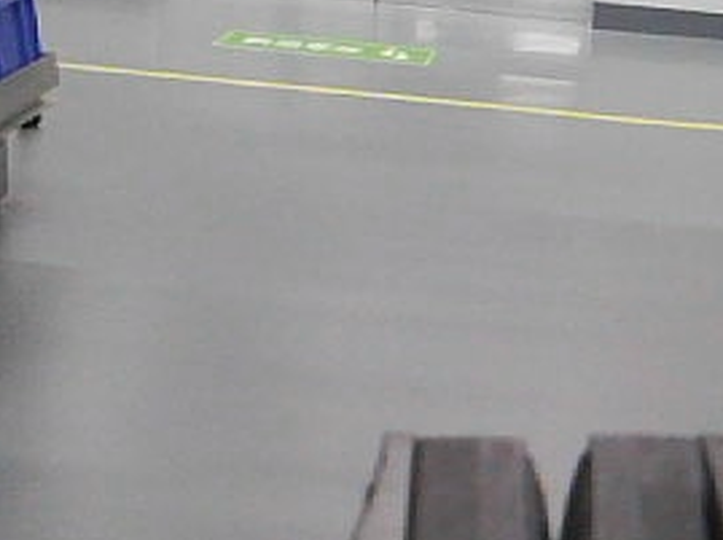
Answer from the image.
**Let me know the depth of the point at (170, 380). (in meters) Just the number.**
2.3

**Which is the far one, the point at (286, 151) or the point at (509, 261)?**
point at (286, 151)

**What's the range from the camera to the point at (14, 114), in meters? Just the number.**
2.6

